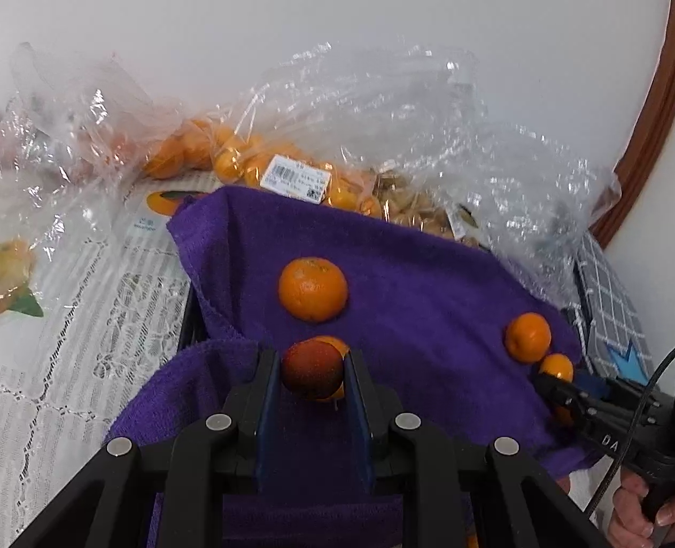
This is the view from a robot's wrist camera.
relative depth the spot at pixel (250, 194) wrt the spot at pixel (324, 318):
3 cm.
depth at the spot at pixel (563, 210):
30 cm.
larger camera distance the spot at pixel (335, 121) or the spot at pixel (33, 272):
The spot at pixel (335, 121).
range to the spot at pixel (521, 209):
33 cm.
